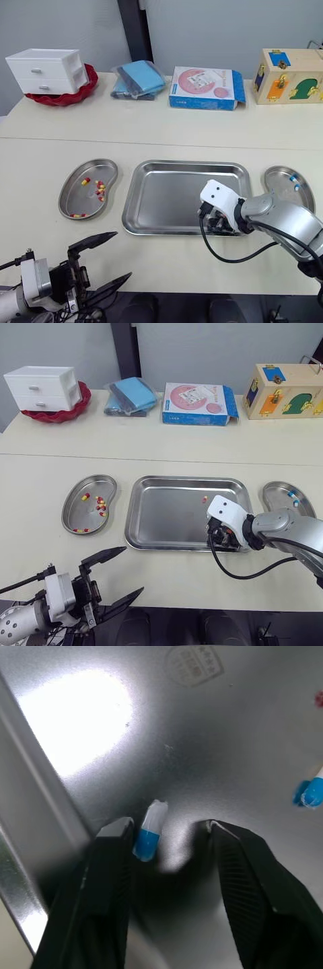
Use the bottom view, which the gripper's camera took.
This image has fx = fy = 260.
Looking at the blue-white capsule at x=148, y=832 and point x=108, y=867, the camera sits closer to point x=108, y=867.
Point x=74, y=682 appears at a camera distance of 0.107 m.
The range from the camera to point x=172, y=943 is 0.104 m.
